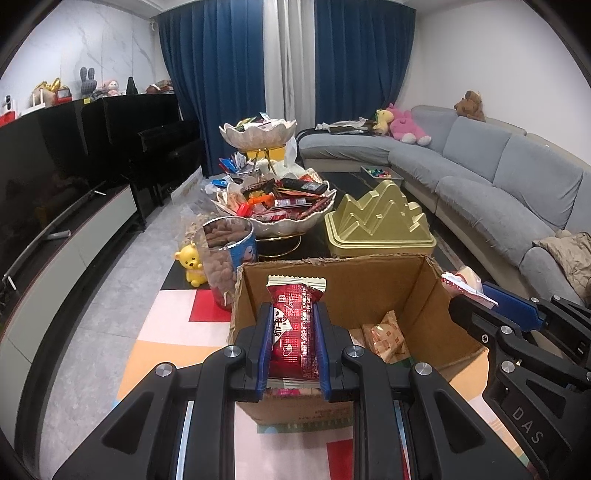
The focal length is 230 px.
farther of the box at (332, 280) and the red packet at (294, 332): The box.
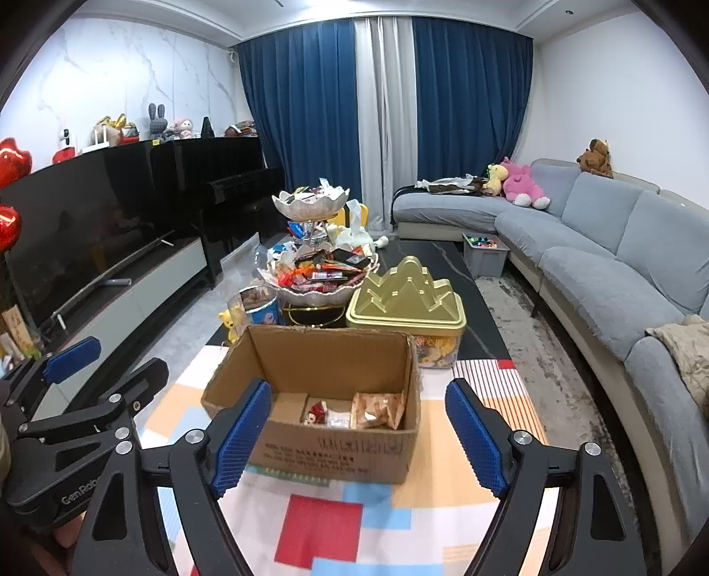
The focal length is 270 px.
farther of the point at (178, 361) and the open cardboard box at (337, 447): The point at (178, 361).
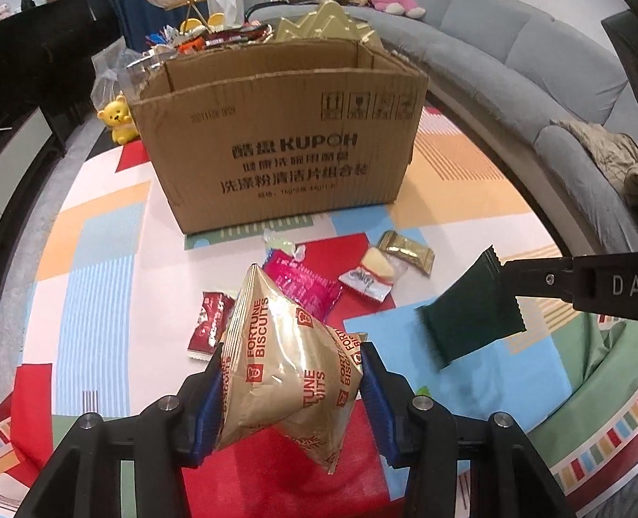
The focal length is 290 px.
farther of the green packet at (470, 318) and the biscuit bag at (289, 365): The green packet.
